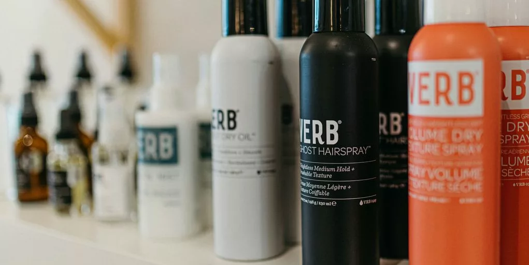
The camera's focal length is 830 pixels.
| the black dropper cap at column 74, row 106 size along longest axis | 4 centimetres |
| the small brown glass bottle at column 30, row 157 aperture needed | 3 centimetres |
| less depth (the white cap at column 166, row 82 vs the black dropper cap at column 74, row 106) | the white cap |
| length of the white bottle at column 167, row 159 | 16 centimetres |
